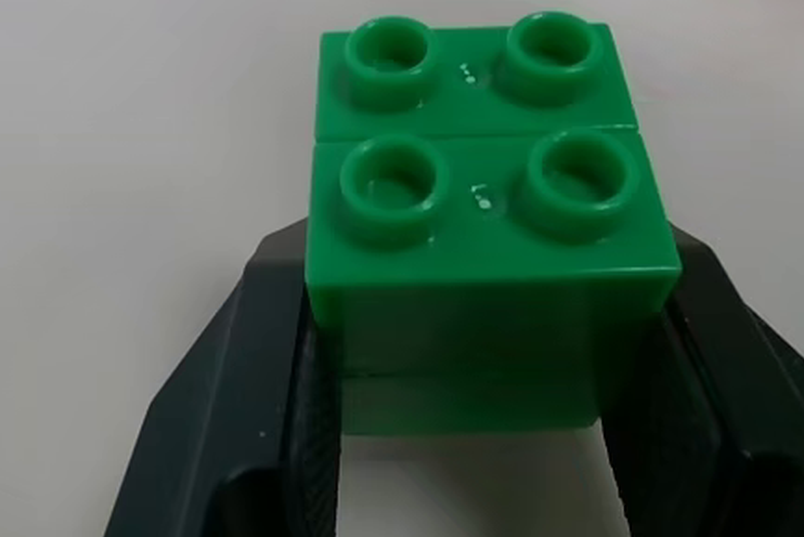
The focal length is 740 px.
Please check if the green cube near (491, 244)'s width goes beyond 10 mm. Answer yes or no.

Yes

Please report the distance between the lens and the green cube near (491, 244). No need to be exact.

Roughly 3 in

